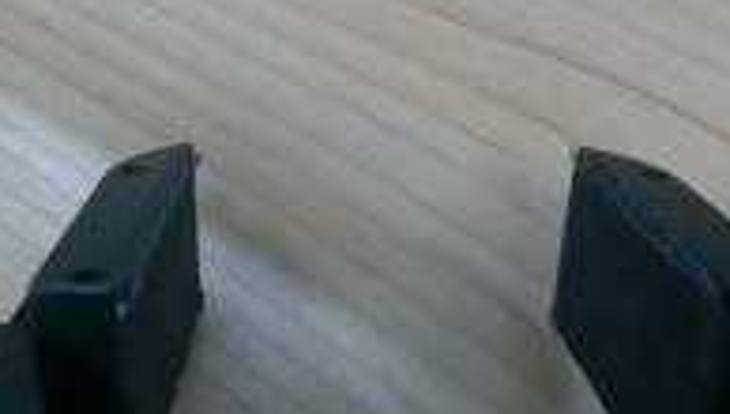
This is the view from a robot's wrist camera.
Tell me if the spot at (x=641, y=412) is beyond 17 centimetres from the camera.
nope
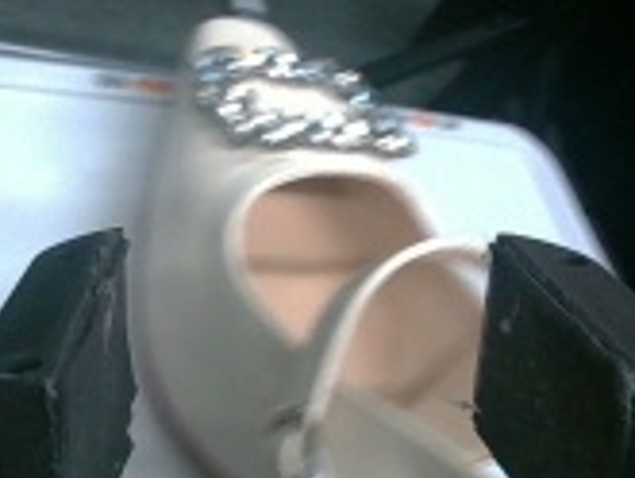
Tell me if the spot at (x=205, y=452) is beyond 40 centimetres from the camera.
nope
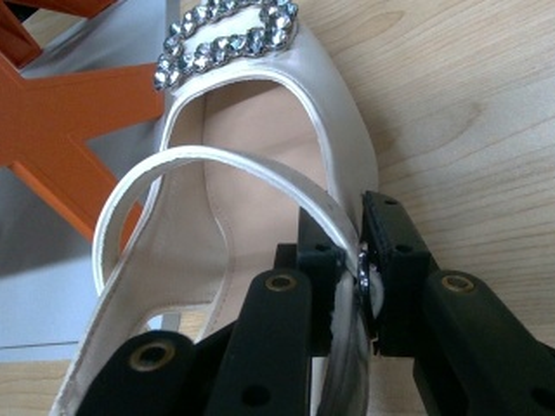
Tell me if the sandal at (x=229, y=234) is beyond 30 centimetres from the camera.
nope
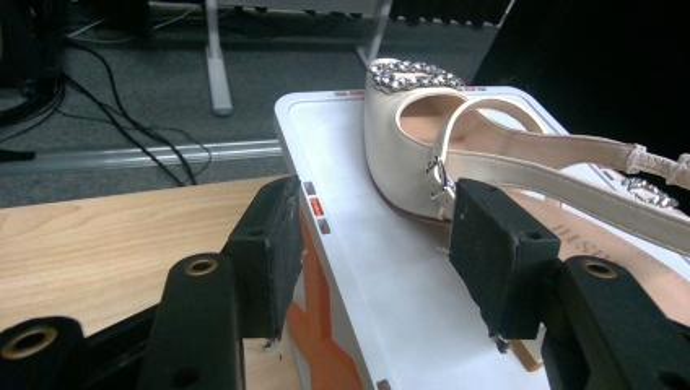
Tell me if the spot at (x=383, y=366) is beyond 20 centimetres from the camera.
nope
